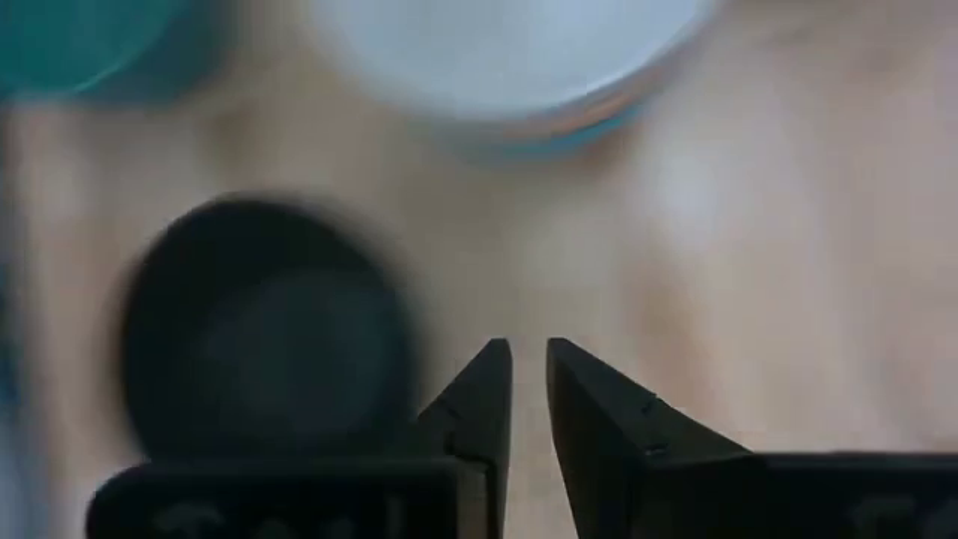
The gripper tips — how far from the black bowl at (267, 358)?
20.3 cm
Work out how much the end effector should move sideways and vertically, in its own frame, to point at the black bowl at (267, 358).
12.7 cm to the left, 8.1 cm down
